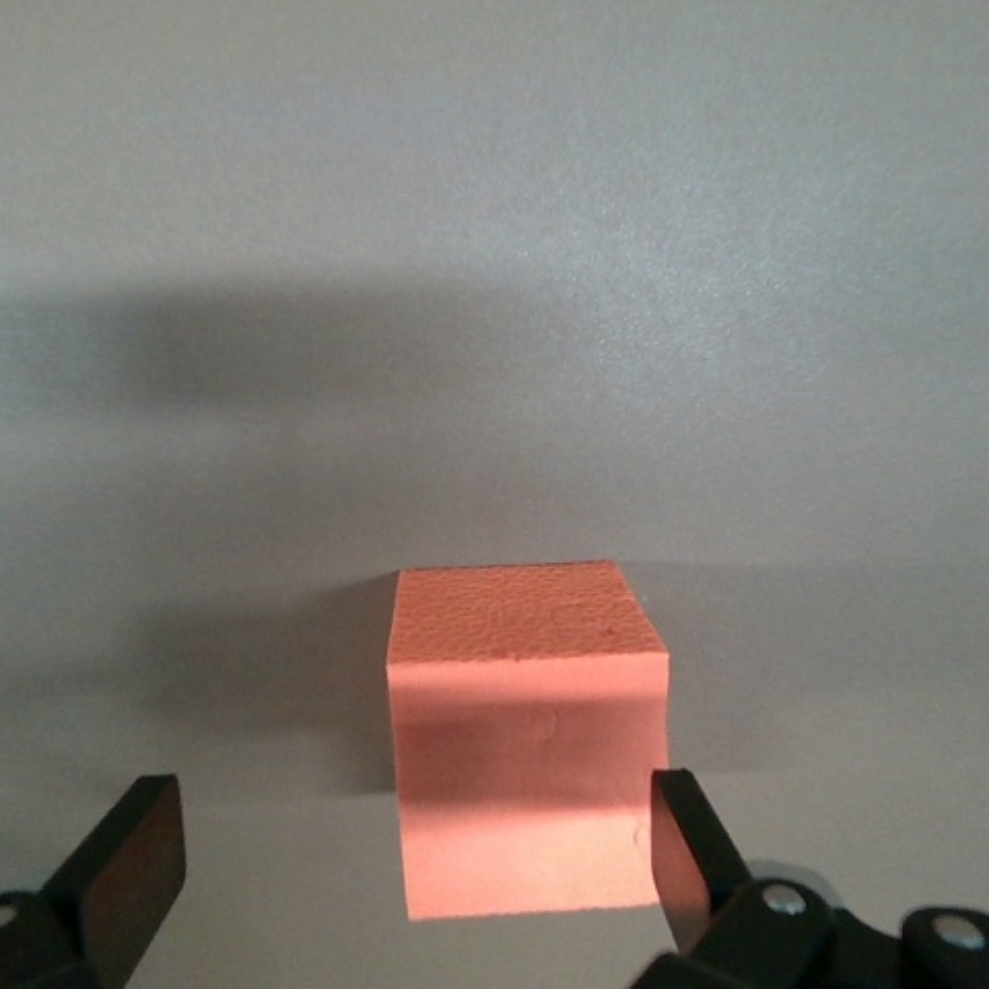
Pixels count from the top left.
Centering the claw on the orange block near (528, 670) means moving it 2 cm right and 2 cm up.
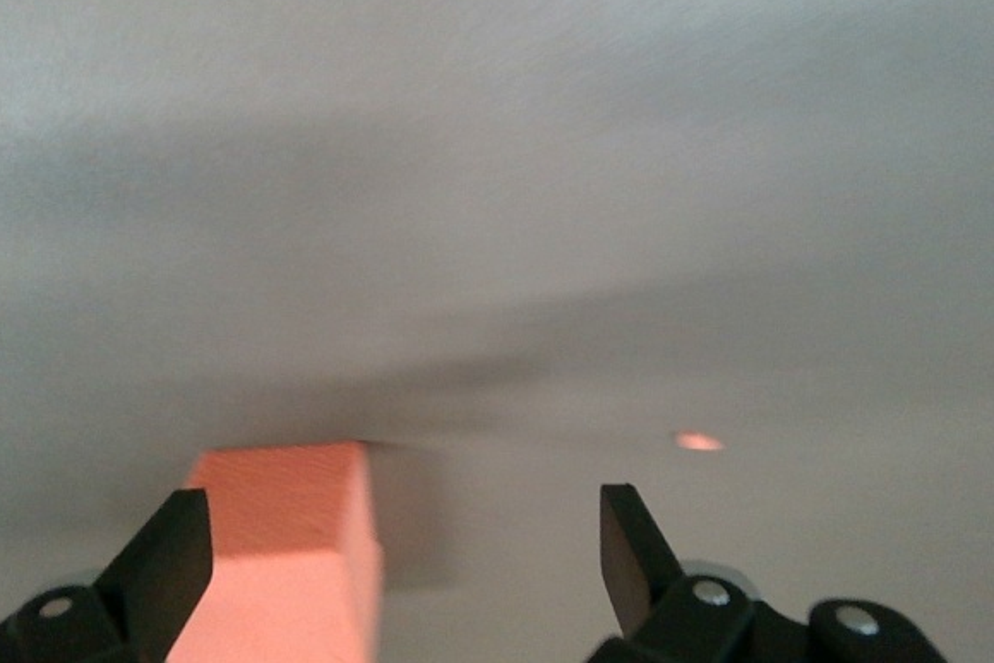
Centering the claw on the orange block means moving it 3 cm left and 4 cm down.
